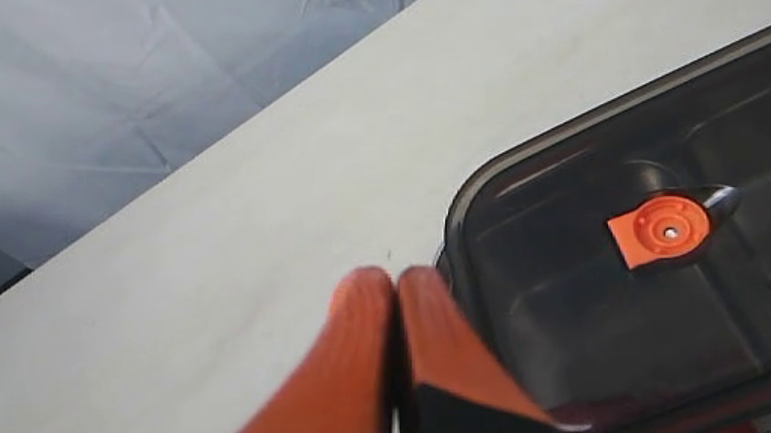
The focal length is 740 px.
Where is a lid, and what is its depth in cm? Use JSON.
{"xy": [664, 305], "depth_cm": 35.3}
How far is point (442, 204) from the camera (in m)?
0.48
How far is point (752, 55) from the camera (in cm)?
34.6
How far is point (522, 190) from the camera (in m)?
0.37
